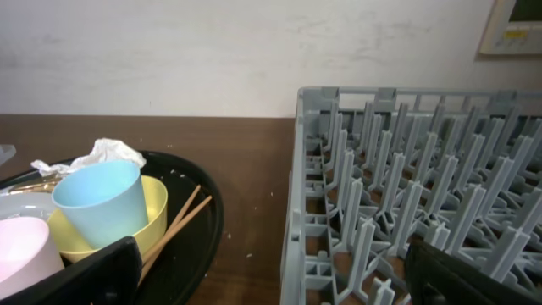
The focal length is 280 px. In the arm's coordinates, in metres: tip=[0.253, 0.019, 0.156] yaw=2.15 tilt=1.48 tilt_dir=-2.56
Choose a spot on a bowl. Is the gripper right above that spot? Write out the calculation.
Bowl: pixel (157, 207)
Going straight down, the gripper lands: below the image
Offset right in the image ≈ -0.134 m
Offset up in the image ≈ 0.176 m
Image right, in the arm's axes = (cos(yaw), sin(yaw)) = (cos(2.15), sin(2.15)) = (-0.547, 0.837)
Image up, in the arm's axes = (-sin(yaw), cos(yaw)) = (-0.837, -0.547)
Move = offset right × image right + offset up × image up = -0.134 × (-0.547, 0.837) + 0.176 × (-0.837, -0.547) = (-0.074, -0.208) m
Goal = tip + move = (0.253, 0.019) + (-0.074, -0.208) = (0.179, -0.189) m
Length of the move = √((-0.074)² + (-0.208)²) = 0.221 m
Lined up (within 0.02 m)? 0.221 ≥ 0.02, so no
